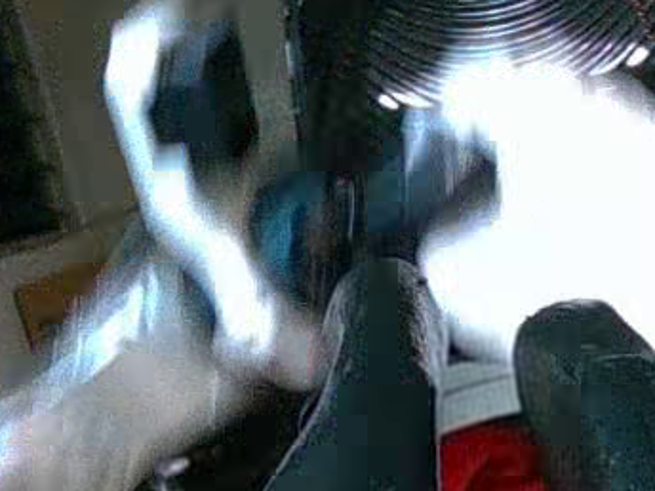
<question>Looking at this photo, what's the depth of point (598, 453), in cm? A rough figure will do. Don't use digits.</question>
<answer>six centimetres</answer>
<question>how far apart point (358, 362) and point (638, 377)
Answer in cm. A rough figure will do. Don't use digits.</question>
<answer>three centimetres</answer>
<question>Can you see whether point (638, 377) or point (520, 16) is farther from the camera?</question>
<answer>point (520, 16)</answer>
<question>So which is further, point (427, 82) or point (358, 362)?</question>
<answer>point (427, 82)</answer>
